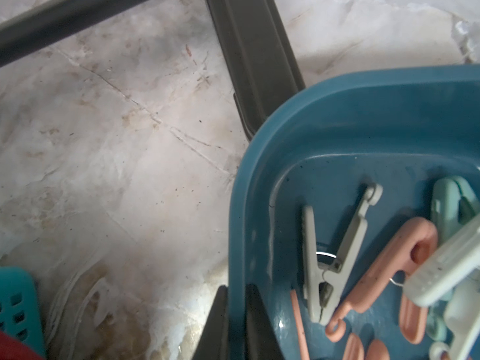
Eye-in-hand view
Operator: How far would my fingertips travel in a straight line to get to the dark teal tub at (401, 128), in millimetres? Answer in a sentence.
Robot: The gap from the gripper tips to the dark teal tub at (401, 128) is around 109 mm.
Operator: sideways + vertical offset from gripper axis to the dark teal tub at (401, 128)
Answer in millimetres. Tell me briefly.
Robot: It's 81 mm right and 56 mm up.
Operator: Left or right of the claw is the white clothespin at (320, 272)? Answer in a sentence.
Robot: To reach the white clothespin at (320, 272), the hand has to go right.
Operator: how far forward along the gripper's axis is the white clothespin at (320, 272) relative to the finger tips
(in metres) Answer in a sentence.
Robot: The fingertips would draw level with the white clothespin at (320, 272) after a forward move of 0.022 m.
